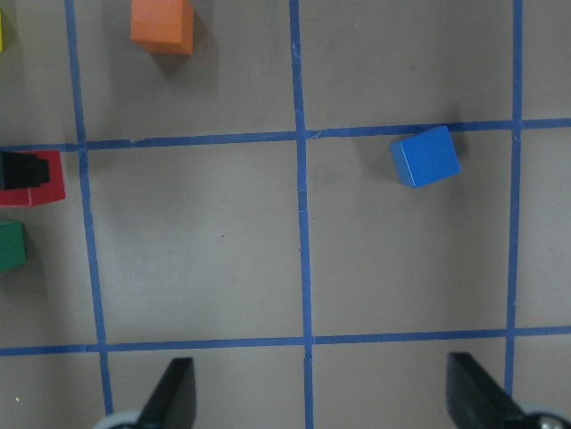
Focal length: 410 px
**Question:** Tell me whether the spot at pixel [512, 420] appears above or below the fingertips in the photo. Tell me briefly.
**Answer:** The spot at pixel [512, 420] appears below the fingertips in the photo.

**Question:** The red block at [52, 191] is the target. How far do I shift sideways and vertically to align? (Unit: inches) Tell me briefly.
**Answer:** Needs 9.5 inches left and 2.3 inches up to point at the red block at [52, 191].

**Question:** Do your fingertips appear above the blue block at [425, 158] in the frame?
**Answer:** No.

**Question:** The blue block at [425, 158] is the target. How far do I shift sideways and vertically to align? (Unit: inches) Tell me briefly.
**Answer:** Needs 4.9 inches right and 3.5 inches up to point at the blue block at [425, 158].

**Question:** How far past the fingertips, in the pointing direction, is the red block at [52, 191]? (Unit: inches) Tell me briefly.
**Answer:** 9.6 inches more.

